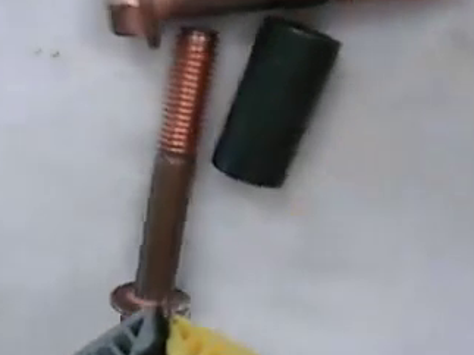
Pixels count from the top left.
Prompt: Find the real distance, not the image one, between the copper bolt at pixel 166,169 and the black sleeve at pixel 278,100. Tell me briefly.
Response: About 3.5 cm apart.

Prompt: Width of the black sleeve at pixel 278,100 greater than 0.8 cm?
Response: yes

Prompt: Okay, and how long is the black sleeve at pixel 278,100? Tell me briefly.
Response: Best guess, 4.1 cm.

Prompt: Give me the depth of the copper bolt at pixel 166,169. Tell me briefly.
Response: 17.3 cm or so.

